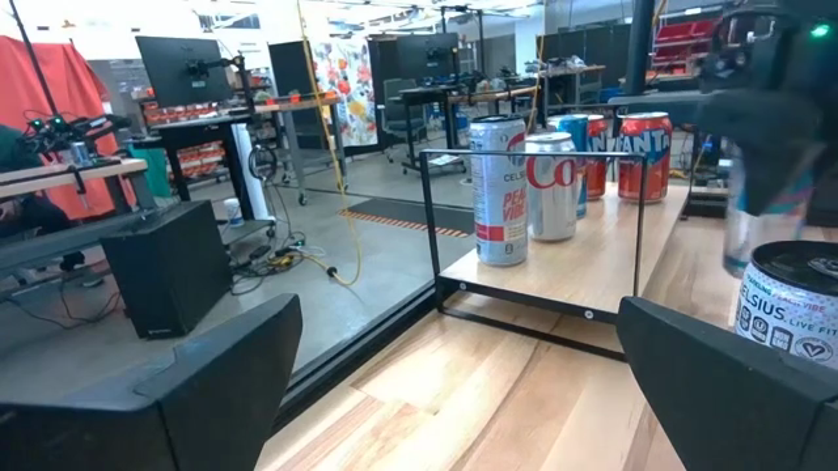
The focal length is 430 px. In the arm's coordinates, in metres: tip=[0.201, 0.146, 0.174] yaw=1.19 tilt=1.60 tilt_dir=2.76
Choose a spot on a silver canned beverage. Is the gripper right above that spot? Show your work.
Silver canned beverage: at (787, 308)
Where the gripper would land: below the picture
Offset right in the picture ≈ 0.195 m
Offset up in the picture ≈ 0.126 m
Picture right, in the arm's axes = (cos(yaw), sin(yaw)) = (cos(1.19), sin(1.19)) = (0.372, 0.928)
Picture up, in the arm's axes = (-sin(yaw), cos(yaw)) = (-0.928, 0.372)
Move = offset right * picture right + offset up * picture up = 0.195 * (0.372, 0.928) + 0.126 * (-0.928, 0.372) = (-0.044, 0.228) m
Goal = tip + move = (0.201, 0.146) + (-0.044, 0.228) = (0.157, 0.374) m
Length of the move = sqrt((-0.044)^2 + 0.228^2) = 0.232 m
Lined up (within 0.02 m)? 0.232 >= 0.02, so no
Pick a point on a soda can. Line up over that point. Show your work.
Soda can: at (495, 131)
Where the gripper would land: below the picture
Offset right in the picture ≈ 0.061 m
Offset up in the picture ≈ 0.327 m
Picture right, in the arm's axes = (cos(yaw), sin(yaw)) = (cos(1.19), sin(1.19)) = (0.372, 0.928)
Picture up, in the arm's axes = (-sin(yaw), cos(yaw)) = (-0.928, 0.372)
Move = offset right * picture right + offset up * picture up = 0.061 * (0.372, 0.928) + 0.327 * (-0.928, 0.372) = (-0.281, 0.178) m
Goal = tip + move = (0.201, 0.146) + (-0.281, 0.178) = (-0.080, 0.324) m
Length of the move = sqrt((-0.281)^2 + 0.178^2) = 0.333 m
Lined up before the move (within 0.02 m)? 0.333 >= 0.02, so no
